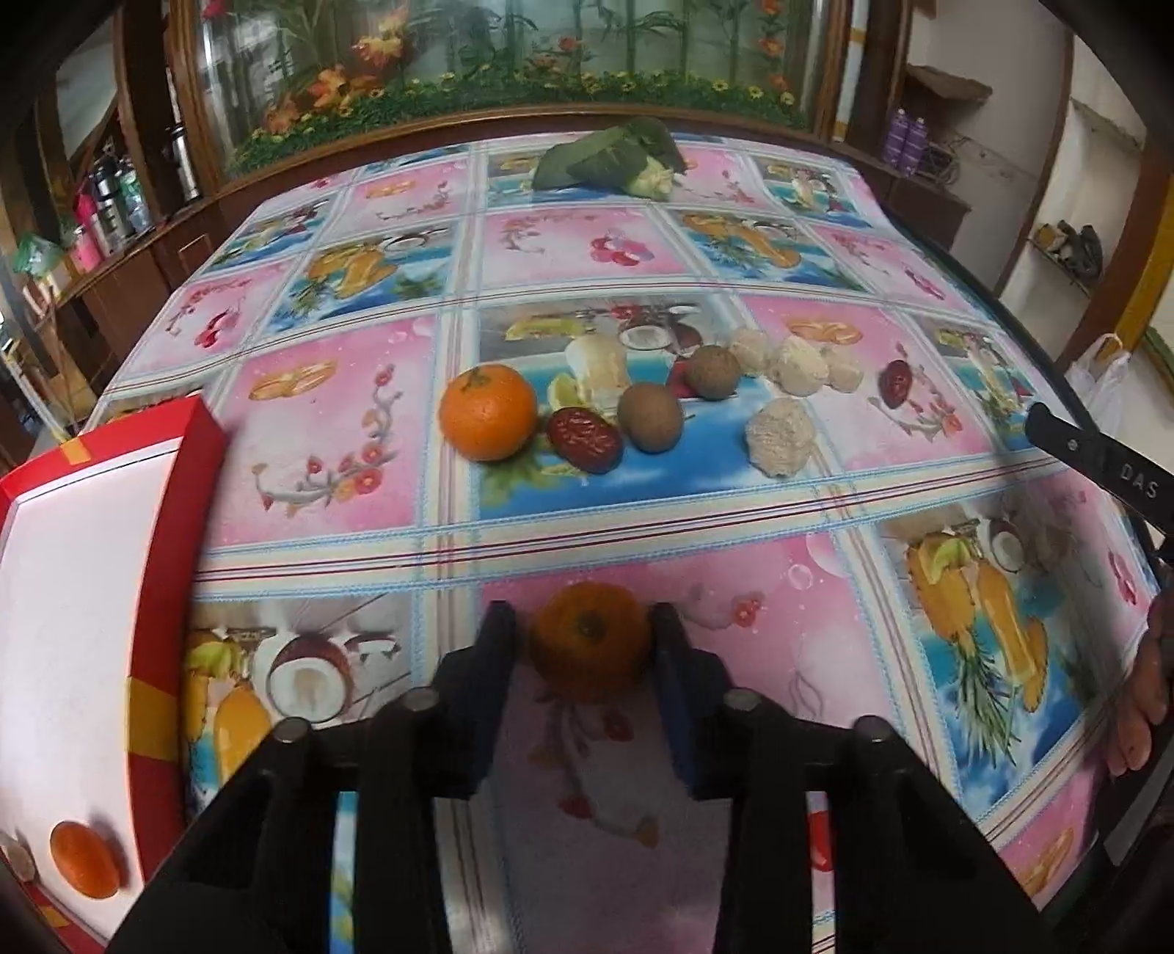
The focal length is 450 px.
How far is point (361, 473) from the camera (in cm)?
16.1
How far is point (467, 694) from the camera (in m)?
0.079
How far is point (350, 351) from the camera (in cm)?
20.4
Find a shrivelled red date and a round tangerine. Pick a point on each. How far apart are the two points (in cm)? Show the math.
Shrivelled red date: pixel (580, 435), depth ≈ 15.3 cm
Round tangerine: pixel (486, 415), depth ≈ 14.5 cm
Offset in the image plane ≈ 3.1 cm
Depth offset = 15.3 - 14.5 = 0.8 cm
Distance = √(offset in the image plane² + depth offset²) = √(3.1² + 0.8²) = 3.2 cm
